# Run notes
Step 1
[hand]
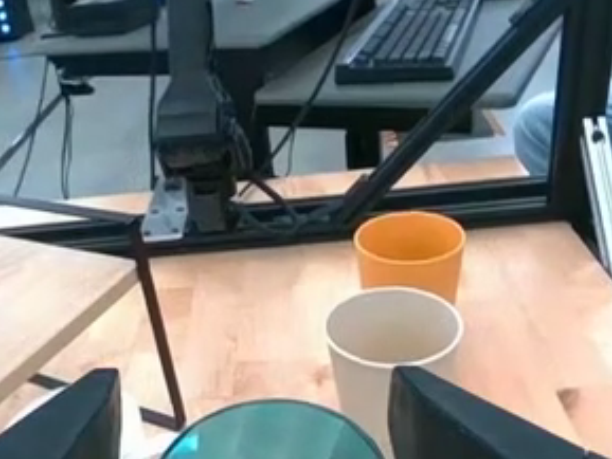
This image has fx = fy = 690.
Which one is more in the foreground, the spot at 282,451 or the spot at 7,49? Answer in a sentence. The spot at 282,451 is in front.
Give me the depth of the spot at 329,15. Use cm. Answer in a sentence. It's about 124.6 cm away.
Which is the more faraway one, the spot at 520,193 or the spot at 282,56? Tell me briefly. Farther: the spot at 282,56
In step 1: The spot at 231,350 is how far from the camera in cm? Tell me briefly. About 59.6 cm.
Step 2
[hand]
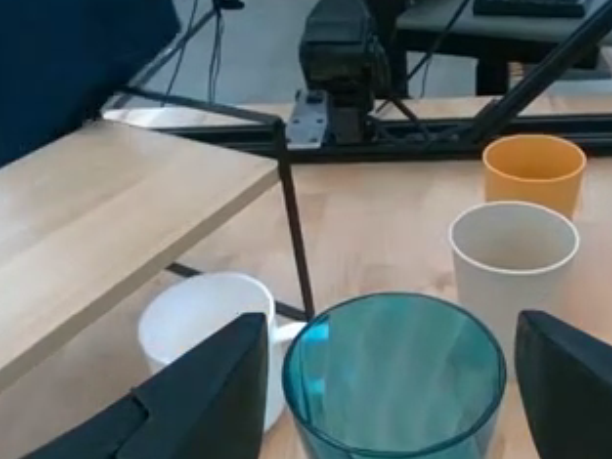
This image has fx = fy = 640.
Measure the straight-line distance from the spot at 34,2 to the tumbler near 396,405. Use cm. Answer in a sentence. I get 40.3 cm.
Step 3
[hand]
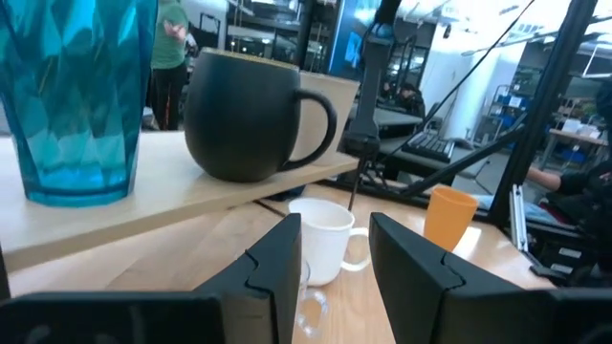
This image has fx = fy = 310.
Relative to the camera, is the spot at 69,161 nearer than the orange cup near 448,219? Yes.
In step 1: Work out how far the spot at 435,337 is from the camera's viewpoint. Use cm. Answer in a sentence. Its depth is about 44.5 cm.
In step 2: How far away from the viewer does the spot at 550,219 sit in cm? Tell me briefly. 42.0 cm.
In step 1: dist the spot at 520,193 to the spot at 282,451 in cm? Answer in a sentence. I get 57.3 cm.
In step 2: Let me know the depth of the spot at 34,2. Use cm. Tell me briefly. 48.9 cm from the camera.
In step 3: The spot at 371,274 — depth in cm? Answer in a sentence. Its depth is about 45.2 cm.
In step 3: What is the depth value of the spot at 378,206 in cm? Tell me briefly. Looks like 73.3 cm.
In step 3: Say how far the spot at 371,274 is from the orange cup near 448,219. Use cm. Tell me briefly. Straight line: 18.3 cm.
